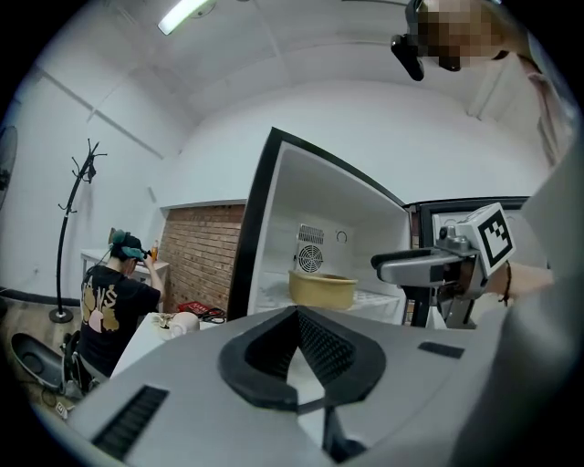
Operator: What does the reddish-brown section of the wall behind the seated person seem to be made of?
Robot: Bricks
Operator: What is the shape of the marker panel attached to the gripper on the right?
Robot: The marker panel is roughly square.
Operator: I'm trying to tell which is farther from the camera, point (175, 146) or the round fan grille @ (310, 258).
Robot: point (175, 146)
Operator: Depth of the container @ (321, 289) from the viewer?
Robot: 19.1 cm
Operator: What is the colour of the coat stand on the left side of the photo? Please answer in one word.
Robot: Black
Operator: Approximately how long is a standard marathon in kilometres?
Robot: About 42.2 kilometres
